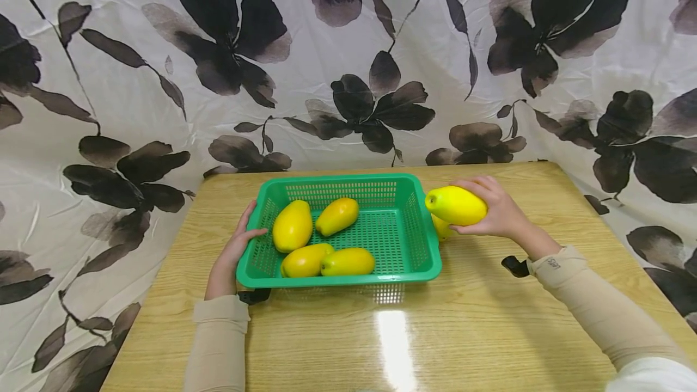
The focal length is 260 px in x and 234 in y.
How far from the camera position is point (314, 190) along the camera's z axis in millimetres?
628

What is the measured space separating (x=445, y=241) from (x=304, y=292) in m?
0.323

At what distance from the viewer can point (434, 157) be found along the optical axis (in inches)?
28.92

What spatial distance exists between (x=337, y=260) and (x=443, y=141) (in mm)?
437

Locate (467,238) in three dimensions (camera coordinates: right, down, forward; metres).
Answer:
(0.248, 0.109, 0.599)

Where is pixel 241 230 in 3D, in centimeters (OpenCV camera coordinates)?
(-22.2, 7.5, 50.4)

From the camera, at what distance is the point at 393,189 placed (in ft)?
2.081

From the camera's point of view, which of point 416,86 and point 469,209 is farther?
point 416,86

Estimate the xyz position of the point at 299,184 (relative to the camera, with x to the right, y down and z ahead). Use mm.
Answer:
(-134, -25, 613)

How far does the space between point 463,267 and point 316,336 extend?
320 mm

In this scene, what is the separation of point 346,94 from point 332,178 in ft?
0.670

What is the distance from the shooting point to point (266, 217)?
0.551 metres

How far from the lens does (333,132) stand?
65.0cm

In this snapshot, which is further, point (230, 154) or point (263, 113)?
point (230, 154)

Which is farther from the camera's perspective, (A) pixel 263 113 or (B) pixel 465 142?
(B) pixel 465 142

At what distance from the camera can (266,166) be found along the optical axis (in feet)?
2.439

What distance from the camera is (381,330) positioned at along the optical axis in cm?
47.1

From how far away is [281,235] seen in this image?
522 millimetres

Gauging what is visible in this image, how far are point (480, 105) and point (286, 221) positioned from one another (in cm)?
49.8

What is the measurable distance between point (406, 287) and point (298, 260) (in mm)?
225

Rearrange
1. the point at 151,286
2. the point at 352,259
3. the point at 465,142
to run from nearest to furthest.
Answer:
1. the point at 352,259
2. the point at 151,286
3. the point at 465,142

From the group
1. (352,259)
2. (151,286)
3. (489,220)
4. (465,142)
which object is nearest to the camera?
(489,220)

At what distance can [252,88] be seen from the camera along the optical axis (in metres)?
0.559
